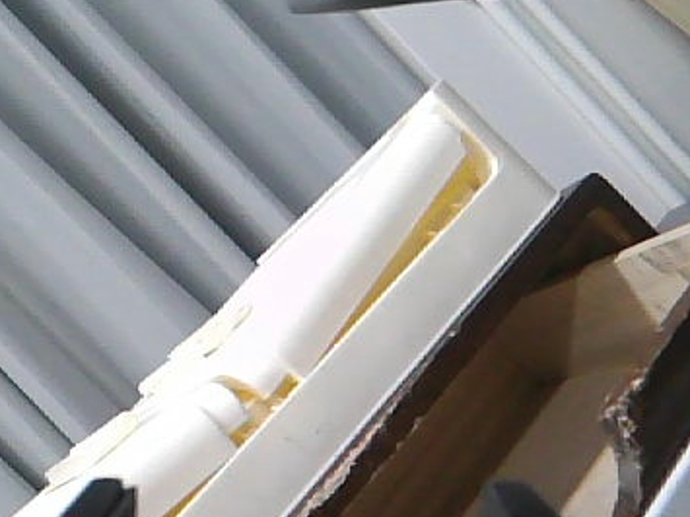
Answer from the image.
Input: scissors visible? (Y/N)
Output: N
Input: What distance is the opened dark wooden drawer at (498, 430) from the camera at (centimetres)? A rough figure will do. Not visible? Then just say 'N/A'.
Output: 47cm, roughly.
